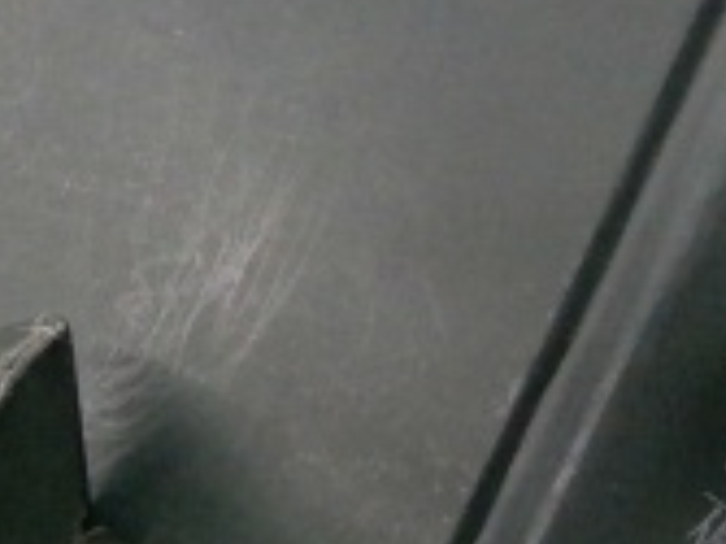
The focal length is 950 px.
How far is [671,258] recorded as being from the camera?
70 millimetres

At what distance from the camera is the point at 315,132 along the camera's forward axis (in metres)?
0.083

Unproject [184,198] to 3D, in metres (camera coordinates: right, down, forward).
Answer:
(-0.016, -0.007, 0.087)

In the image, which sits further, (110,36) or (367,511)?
(110,36)

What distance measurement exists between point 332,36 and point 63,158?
2.9 cm

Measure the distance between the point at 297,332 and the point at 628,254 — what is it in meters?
0.027

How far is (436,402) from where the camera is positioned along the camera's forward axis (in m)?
0.073

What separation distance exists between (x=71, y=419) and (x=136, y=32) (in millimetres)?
37

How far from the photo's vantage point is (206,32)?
0.090 metres

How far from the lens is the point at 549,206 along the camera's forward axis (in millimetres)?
73

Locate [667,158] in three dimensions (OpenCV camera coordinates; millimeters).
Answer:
(23, -8, 72)

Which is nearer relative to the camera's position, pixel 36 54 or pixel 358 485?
pixel 358 485

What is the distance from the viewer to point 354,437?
7.5cm

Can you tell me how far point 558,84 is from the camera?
0.075 metres

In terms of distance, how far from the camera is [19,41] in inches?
3.87

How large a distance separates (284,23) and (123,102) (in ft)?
0.058

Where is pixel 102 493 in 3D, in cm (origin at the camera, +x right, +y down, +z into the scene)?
(-2.3, 2.0, 8.3)

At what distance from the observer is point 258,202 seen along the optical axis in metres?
0.084

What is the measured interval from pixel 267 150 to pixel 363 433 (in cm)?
2.7

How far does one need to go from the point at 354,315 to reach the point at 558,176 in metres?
0.020
